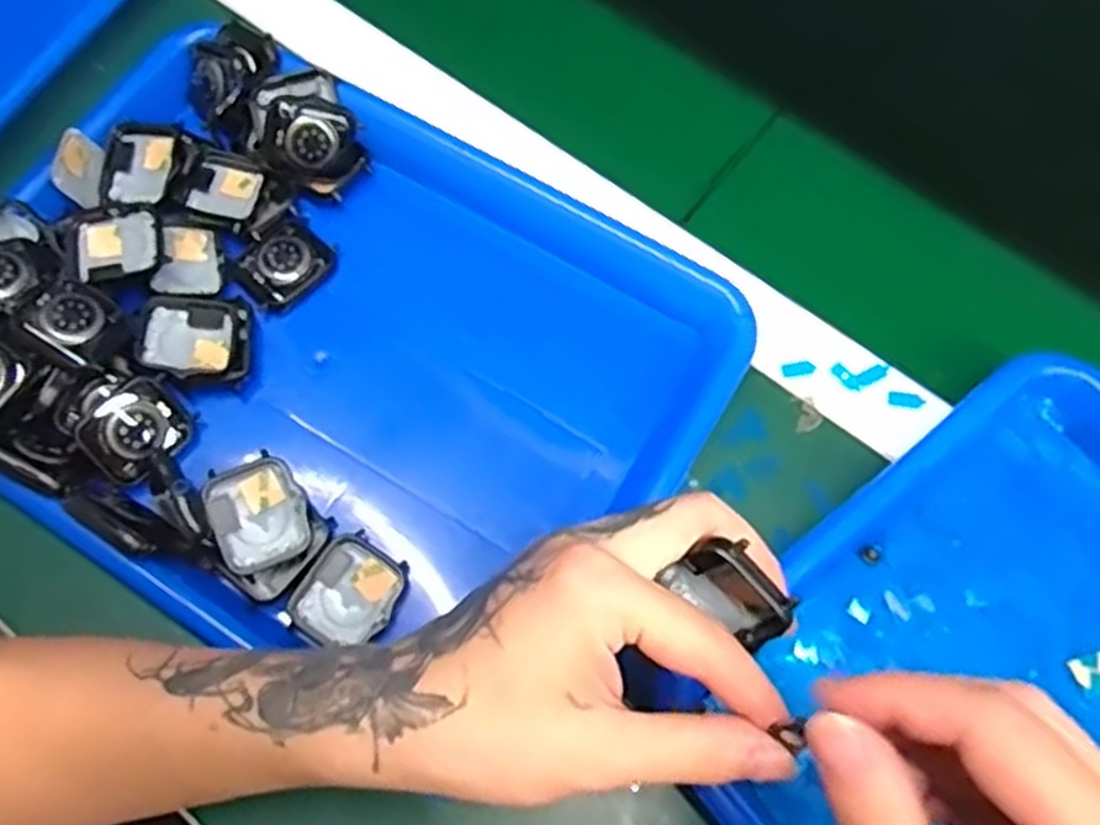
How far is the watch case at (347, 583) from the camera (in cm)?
36.3
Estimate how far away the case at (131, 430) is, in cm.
38.3
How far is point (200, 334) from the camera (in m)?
0.401
